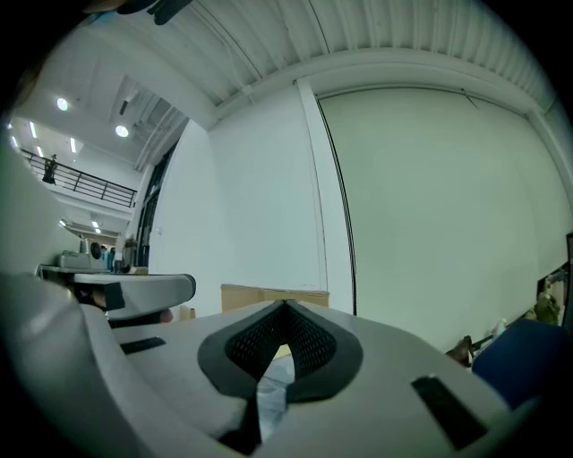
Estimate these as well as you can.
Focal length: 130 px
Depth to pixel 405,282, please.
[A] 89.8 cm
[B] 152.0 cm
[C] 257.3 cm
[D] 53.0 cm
[D] 53.0 cm
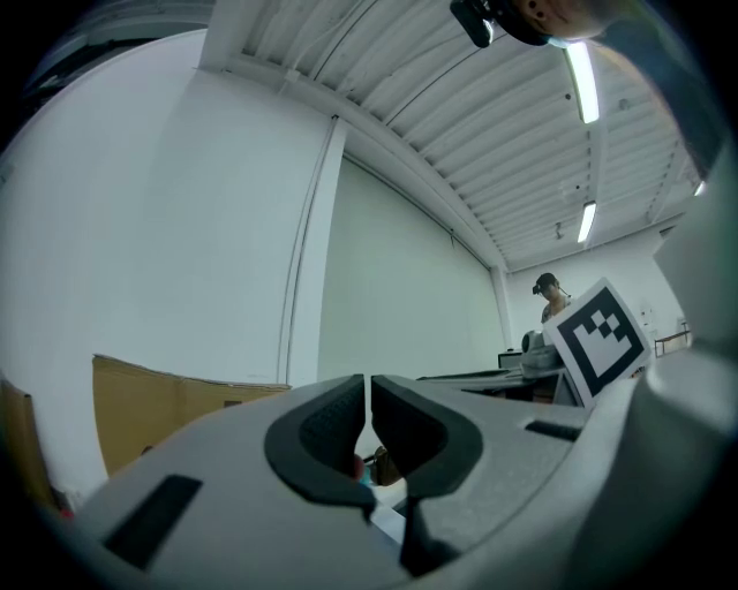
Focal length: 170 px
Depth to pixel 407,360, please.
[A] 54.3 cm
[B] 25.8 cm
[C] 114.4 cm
[C] 114.4 cm
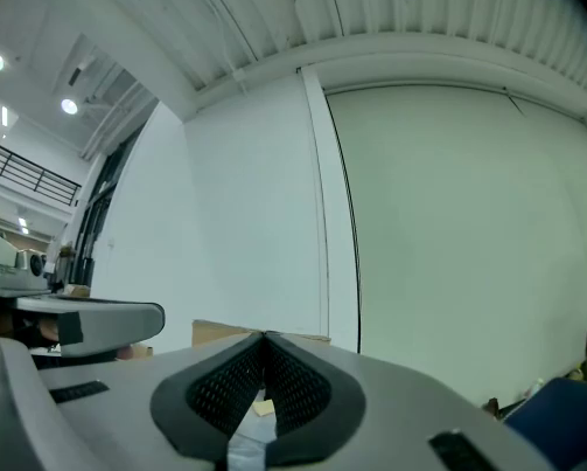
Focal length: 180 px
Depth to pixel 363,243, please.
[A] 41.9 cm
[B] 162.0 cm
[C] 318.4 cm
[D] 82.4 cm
[D] 82.4 cm
